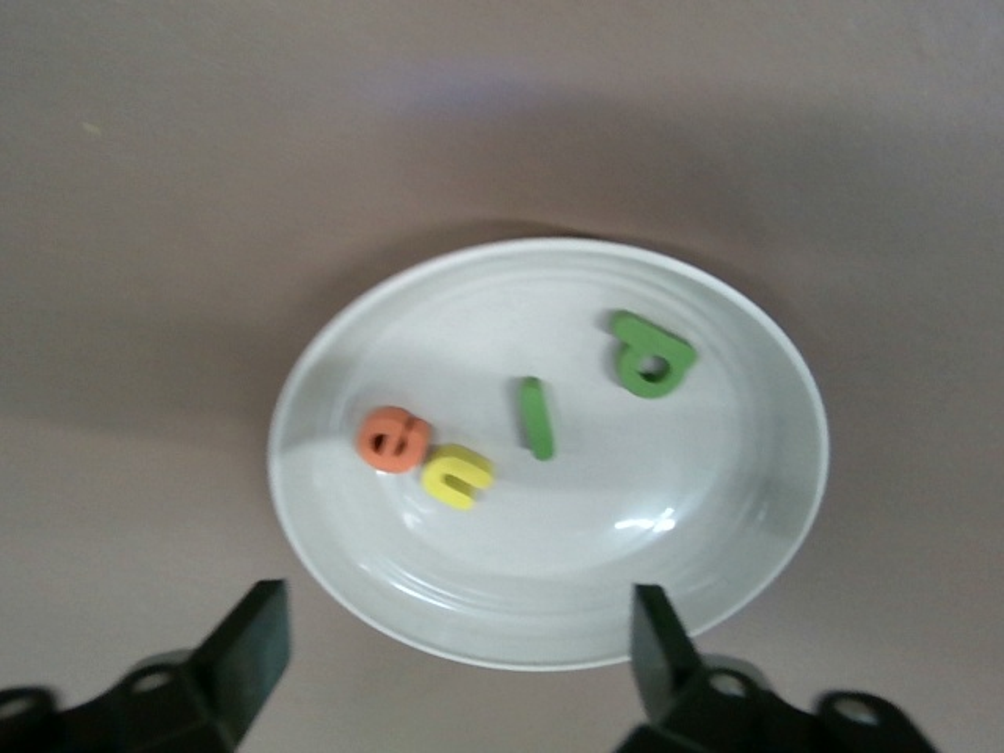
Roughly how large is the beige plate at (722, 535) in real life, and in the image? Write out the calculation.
Real size ≈ 19.3 cm
Edges: (269, 454), (829, 454)
Size in pixels = 829 - 269 = 560 px
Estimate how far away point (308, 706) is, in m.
0.333
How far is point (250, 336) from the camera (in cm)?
21.7
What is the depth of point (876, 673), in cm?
31.3
